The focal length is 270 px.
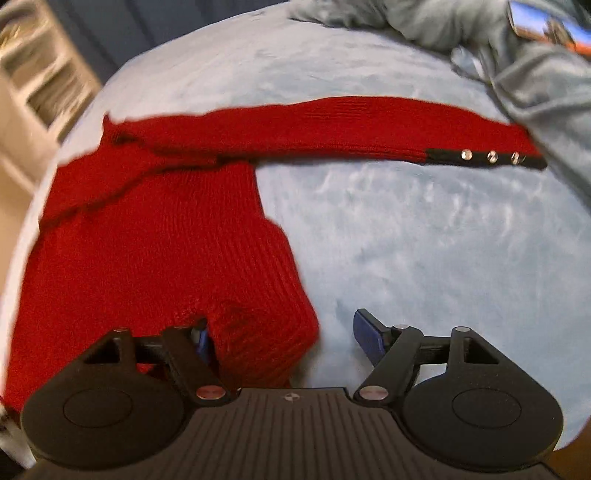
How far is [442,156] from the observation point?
243mm

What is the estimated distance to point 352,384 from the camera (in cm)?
17.1

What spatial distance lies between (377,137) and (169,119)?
280 millimetres

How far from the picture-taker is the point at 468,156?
23.5cm

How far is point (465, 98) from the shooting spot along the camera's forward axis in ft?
1.005

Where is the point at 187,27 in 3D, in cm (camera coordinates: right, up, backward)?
(-48.1, 99.0, -87.6)

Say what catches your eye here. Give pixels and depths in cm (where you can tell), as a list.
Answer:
- blanket (424, 240): 21.6 cm
- black cuff (487, 158): 23.1 cm
- crumpled cover (517, 62)

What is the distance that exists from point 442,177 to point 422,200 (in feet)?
0.136

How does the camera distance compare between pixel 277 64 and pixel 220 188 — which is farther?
pixel 277 64

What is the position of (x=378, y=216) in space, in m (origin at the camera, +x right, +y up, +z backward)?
(0.074, 0.028, -0.236)

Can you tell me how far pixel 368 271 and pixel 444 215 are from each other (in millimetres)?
91

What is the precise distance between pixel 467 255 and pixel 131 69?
1.262 meters

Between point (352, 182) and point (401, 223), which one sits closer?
point (401, 223)

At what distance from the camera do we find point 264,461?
3.8 cm

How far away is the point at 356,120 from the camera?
28.0cm

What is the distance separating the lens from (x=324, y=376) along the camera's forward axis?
0.584 feet

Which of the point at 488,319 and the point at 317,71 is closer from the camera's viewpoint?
the point at 488,319

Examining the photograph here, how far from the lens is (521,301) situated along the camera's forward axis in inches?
6.60
